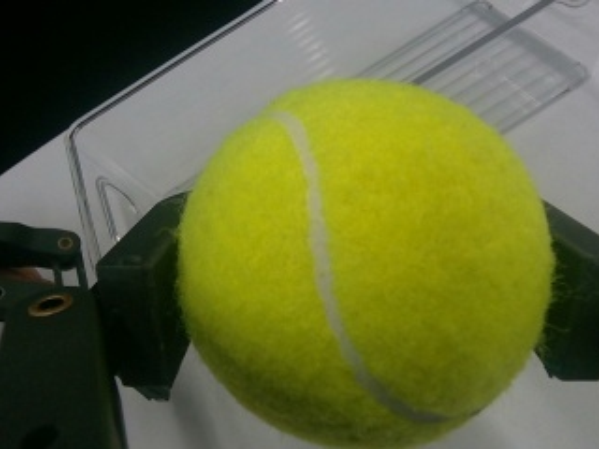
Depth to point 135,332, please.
7.5cm

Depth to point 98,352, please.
6.2cm

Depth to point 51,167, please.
32.7cm

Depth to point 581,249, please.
7.3cm

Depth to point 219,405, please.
19.9cm

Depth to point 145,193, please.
26.4cm

